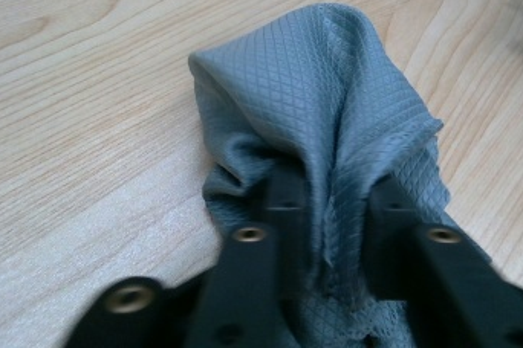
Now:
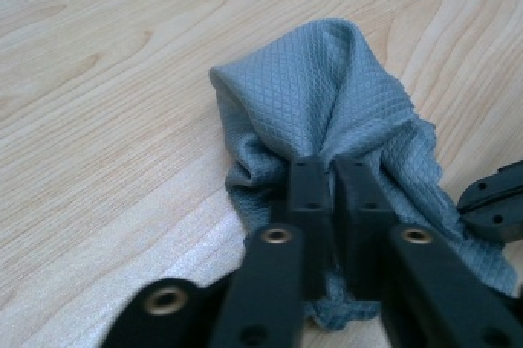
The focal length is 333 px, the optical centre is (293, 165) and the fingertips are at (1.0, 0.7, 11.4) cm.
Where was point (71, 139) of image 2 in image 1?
[4, 122]
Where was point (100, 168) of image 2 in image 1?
[40, 162]
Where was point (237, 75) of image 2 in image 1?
[224, 62]
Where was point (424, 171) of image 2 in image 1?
[429, 194]
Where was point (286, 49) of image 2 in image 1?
[283, 33]
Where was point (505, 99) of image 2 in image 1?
[504, 114]
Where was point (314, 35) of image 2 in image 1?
[314, 20]
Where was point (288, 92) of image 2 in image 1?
[288, 81]
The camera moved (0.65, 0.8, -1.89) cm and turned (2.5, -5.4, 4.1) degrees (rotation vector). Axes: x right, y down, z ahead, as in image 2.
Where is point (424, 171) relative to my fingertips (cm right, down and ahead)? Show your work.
In image 1: (429, 194)
Lens distortion: small
Without the rotation = (429, 194) rotated by (-2.5, 5.4, -4.1) degrees = (470, 199)
Disparity in x = 470 - 424 = 46 px
Pixels from centre = 470 - 293 = 177 px
Depth = (focal length · move right - pixels from centre · move ahead) / disparity = (333 · 0.65 - 177 · (-1.89)) / 46 = (216.45 - (-334.53)) / 46 = 550.98 / 46 = 12.0 cm
Right of the camera = (x - centre x) · depth / focal length = (424 - 293) · 12.0 / 333 = 4.7 cm
Down from the camera = (y - centre y) · depth / focal length = (171 - 165) · 12.0 / 333 = 0.2 cm
From the fingertips = (right, down, depth) - fingertips = (4.7, 0.2, 12.0) - (1.0, 0.7, 11.4) = (3.7, -0.5, 0.6) cm
Between the fingers? maybe
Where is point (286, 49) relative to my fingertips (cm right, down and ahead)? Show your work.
In image 1: (283, 33)
Lens distortion: small
Without the rotation = (283, 33) rotated by (-2.5, 5.4, -4.1) degrees = (306, 49)
Disparity in x = 306 - 286 = 20 px
Pixels from centre = 306 - 293 = 13 px
Depth = (focal length · move right - pixels from centre · move ahead) / disparity = (333 · 0.65 - 13 · (-1.89)) / 20 = (216.45 - (-24.57)) / 20 = 241.02 / 20 = 12.1 cm
Right of the camera = (x - centre x) · depth / focal length = (286 - 293) · 12.1 / 333 = -0.3 cm
Down from the camera = (y - centre y) · depth / focal length = (49 - 165) · 12.1 / 333 = -4.2 cm
From the fingertips = (right, down, depth) - fingertips = (-0.3, -4.2, 12.1) - (1.0, 0.7, 11.4) = (-1.3, -4.9, 0.7) cm
Between the fingers? no
